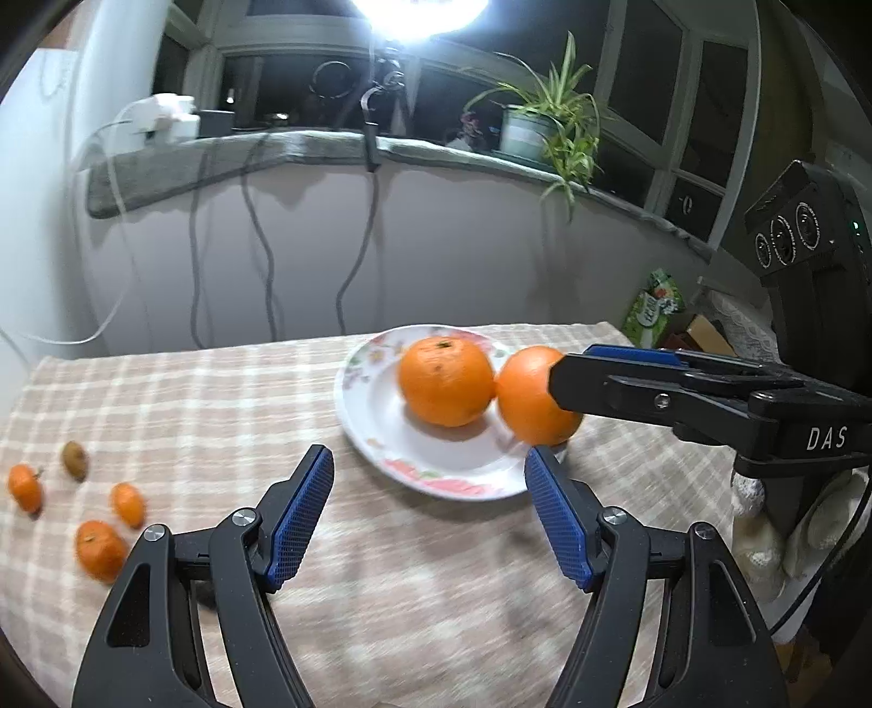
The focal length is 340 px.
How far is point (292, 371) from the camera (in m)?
0.276
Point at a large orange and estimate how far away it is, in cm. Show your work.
Location: (446, 377)
Edges: (398, 382), (494, 382)
Span in the image = 494 - 398 = 96 px
Real span ≈ 6.6 cm
Distance from the camera = focal length · real span / span in the image = 340 · 6.6 / 96 = 23.4 cm
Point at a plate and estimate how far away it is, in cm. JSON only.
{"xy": [477, 461], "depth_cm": 23.3}
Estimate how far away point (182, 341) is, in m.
0.423
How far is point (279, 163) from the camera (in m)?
0.323
